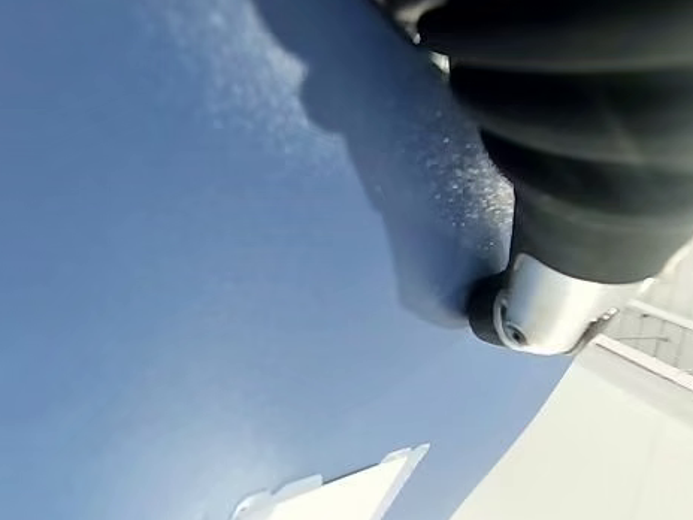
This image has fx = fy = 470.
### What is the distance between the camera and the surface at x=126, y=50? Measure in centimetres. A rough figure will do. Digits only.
6

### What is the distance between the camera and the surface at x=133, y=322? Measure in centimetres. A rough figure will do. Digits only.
7

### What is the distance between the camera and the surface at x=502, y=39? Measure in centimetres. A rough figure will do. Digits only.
6

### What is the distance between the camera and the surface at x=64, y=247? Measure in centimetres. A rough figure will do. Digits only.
7

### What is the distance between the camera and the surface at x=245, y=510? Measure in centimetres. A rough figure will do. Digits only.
11

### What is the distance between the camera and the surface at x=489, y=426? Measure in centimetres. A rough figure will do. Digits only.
18

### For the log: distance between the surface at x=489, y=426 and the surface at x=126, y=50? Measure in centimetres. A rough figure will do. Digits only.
17

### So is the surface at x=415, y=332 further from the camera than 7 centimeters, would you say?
Yep.

